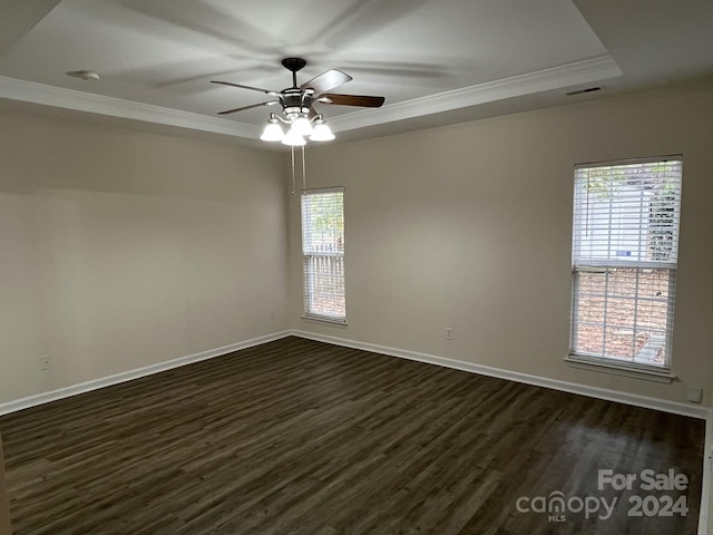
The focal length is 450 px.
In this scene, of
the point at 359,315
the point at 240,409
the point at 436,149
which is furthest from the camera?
the point at 359,315

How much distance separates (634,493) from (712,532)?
106 centimetres

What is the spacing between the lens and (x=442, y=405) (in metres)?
4.02

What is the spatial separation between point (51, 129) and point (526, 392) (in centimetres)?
511

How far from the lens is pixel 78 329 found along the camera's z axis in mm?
4488

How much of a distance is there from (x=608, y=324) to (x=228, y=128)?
438 cm

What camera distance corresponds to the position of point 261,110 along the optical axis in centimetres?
462

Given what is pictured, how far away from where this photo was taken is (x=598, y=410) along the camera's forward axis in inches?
151

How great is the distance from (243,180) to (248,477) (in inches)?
156

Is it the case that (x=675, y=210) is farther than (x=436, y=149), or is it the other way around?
(x=436, y=149)

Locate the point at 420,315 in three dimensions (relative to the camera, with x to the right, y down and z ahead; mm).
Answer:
(750, 568, 5270)

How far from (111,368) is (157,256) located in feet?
4.18

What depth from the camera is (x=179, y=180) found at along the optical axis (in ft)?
17.2

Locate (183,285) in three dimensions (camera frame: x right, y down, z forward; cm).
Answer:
(-206, 22, 534)

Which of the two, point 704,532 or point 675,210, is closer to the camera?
point 704,532

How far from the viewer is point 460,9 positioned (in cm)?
252

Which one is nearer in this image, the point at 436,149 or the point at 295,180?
the point at 436,149

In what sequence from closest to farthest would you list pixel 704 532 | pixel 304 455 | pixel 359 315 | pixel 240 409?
pixel 704 532 → pixel 304 455 → pixel 240 409 → pixel 359 315

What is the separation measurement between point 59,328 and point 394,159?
154 inches

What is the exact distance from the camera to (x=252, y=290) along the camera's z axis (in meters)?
6.13

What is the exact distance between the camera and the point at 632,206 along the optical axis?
3801 millimetres

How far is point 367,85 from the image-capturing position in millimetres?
3848

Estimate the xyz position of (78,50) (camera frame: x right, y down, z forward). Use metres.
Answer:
(-1.85, -1.44, 3.00)
